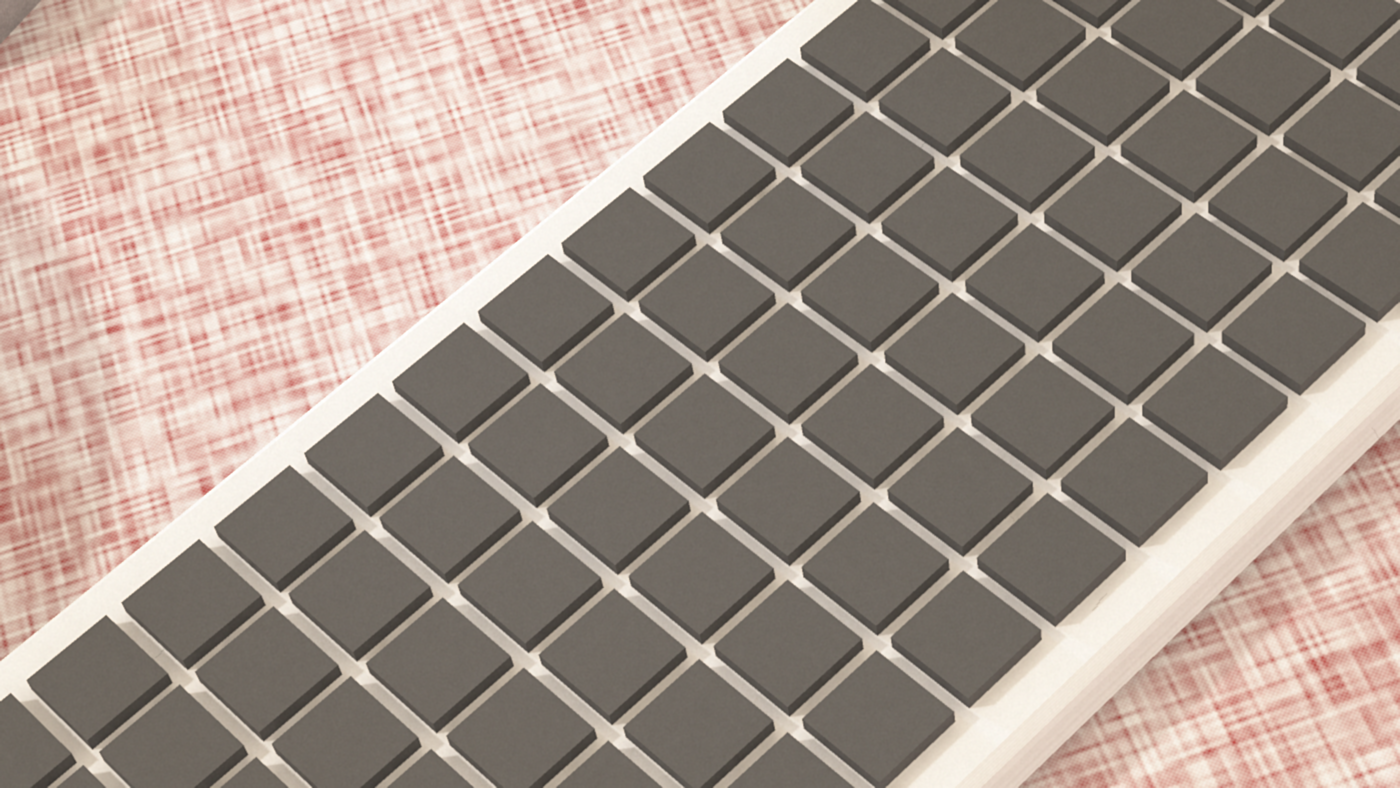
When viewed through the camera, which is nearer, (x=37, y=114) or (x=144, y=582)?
(x=144, y=582)

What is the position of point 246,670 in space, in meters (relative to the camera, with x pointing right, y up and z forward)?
(-0.070, -0.043, 0.480)

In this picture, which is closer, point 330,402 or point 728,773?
point 728,773

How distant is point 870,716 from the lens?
1.517ft

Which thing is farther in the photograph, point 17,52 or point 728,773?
point 17,52

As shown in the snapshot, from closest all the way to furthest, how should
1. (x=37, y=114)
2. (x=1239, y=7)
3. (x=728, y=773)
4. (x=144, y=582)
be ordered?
(x=728, y=773) → (x=144, y=582) → (x=1239, y=7) → (x=37, y=114)

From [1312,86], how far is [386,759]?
7.56 inches

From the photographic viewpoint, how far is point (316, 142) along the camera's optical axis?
22.30 inches

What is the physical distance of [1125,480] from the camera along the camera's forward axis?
0.48 meters

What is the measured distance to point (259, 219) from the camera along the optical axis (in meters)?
0.56

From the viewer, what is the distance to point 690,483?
0.49 m

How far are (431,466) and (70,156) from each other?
0.11 metres

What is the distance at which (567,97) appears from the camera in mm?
565

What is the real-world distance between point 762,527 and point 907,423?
29mm

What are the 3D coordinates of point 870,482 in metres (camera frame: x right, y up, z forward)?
(0.027, -0.014, 0.489)

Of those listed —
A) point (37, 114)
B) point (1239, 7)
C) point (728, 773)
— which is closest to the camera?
point (728, 773)

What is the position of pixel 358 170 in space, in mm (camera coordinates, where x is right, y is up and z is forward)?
(-61, 40, 561)

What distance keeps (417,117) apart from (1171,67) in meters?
0.14

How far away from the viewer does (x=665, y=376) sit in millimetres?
504

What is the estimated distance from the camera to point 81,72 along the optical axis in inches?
22.99

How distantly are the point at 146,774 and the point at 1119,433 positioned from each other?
0.16 m

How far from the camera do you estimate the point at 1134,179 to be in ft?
1.69

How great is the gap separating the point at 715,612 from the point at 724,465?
0.090ft
